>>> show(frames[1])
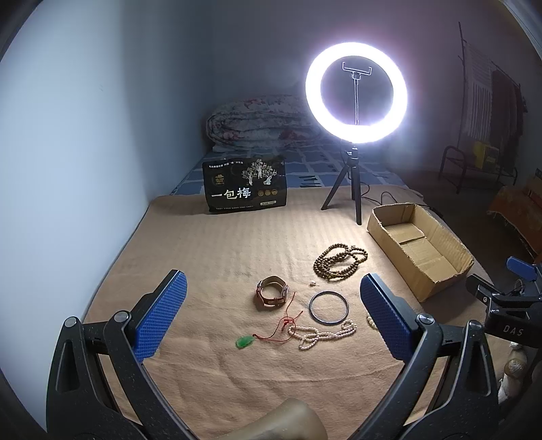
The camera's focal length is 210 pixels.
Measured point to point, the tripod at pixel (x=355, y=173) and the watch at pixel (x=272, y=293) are 14.2 inches apart.
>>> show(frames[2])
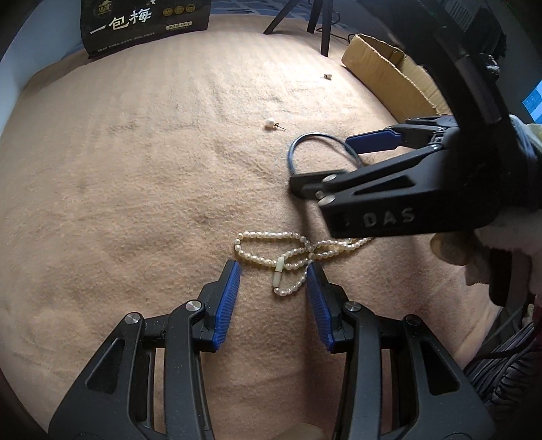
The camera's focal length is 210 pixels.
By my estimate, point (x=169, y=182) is 5.2 inches from the camera.
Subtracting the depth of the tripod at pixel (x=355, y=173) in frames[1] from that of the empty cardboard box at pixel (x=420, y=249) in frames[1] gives -4.1 inches.
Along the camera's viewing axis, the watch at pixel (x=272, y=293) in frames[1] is 14.0 inches out.
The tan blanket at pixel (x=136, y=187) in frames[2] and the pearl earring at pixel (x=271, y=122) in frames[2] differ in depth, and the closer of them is the tan blanket.
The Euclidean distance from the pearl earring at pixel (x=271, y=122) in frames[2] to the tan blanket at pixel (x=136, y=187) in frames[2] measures 4.7 inches.
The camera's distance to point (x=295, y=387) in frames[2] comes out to 3.8 inches.
